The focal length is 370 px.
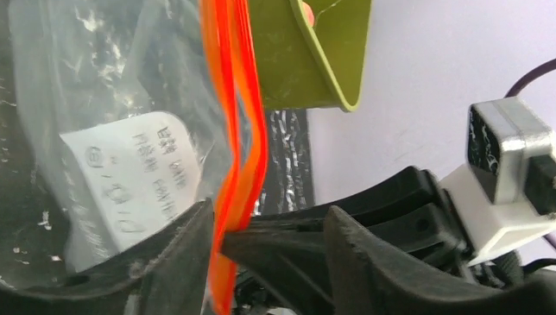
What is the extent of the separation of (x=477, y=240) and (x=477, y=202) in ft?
0.065

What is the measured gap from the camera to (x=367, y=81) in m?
0.792

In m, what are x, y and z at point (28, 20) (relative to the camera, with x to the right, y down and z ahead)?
(-0.209, -0.115, 0.307)

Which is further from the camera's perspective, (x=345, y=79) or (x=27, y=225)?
(x=345, y=79)

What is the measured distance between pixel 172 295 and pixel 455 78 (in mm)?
751

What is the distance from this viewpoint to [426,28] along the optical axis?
2.404 ft

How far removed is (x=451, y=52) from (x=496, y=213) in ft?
2.072

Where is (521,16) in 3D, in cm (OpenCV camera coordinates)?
(43.0, -24.9, 66.2)

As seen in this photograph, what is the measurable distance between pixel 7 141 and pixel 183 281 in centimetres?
27.1

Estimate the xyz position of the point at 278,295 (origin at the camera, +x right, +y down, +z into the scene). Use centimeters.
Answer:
(0.0, 8.0, 21.5)

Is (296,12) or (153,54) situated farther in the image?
(153,54)

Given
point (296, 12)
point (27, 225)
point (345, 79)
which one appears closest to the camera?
point (27, 225)

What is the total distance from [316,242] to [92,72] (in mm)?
287

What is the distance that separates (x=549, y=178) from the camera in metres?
0.157

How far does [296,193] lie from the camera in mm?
751

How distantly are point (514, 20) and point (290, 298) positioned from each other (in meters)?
0.696

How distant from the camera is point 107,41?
37.5cm

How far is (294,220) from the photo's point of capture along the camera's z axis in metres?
0.210

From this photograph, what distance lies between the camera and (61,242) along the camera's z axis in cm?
32.0

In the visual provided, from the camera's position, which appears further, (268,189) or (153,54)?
(268,189)

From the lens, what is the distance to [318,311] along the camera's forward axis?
0.696ft

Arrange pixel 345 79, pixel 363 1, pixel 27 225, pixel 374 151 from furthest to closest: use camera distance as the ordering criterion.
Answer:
pixel 374 151
pixel 363 1
pixel 345 79
pixel 27 225

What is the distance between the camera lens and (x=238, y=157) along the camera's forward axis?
0.639 feet
